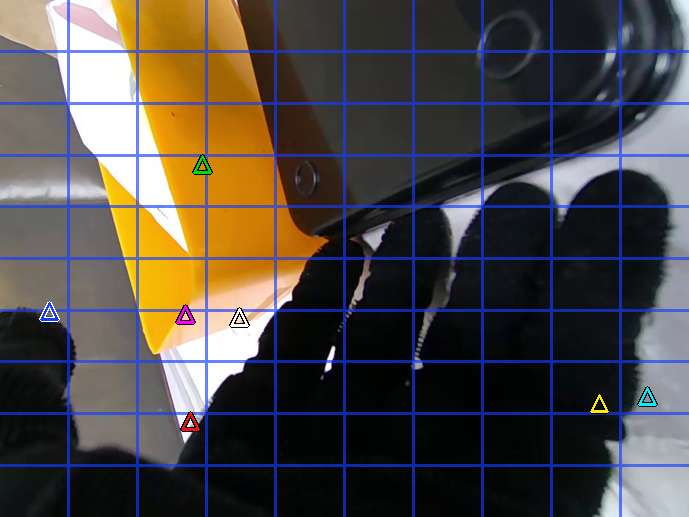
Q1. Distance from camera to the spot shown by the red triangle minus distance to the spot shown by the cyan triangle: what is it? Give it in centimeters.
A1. about 28.2 centimetres

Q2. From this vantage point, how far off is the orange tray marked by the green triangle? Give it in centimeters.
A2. about 13.8 centimetres

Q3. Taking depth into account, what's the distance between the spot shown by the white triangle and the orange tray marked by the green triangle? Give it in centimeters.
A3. about 8.5 centimetres

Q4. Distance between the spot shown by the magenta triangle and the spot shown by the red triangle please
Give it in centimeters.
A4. about 29.1 centimetres

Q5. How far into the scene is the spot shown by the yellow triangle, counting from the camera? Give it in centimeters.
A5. about 8.5 centimetres

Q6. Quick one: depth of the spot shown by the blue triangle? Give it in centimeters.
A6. about 38.0 centimetres

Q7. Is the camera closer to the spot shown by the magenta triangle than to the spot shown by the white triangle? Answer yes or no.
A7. yes

